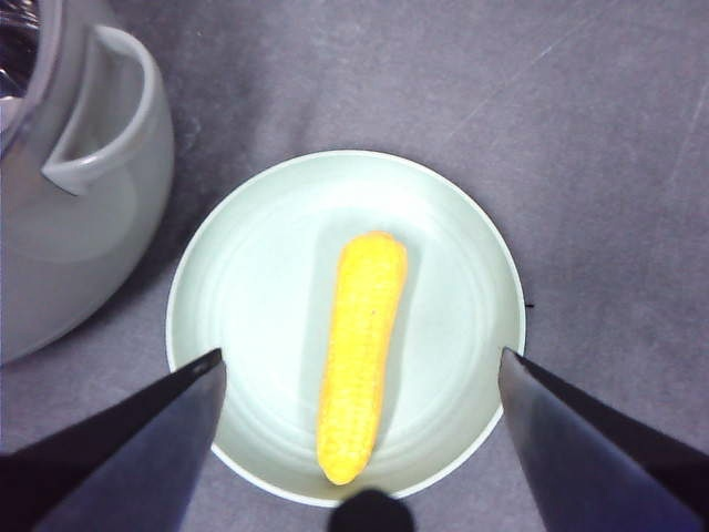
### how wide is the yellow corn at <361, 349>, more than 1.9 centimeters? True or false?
True.

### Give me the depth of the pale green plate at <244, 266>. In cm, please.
30.9 centimeters.

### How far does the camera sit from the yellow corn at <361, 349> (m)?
0.260 meters.

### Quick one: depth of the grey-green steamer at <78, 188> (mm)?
218 millimeters.

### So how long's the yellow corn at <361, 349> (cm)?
13.4 centimeters.

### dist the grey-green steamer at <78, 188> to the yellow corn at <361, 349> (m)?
0.151 meters.

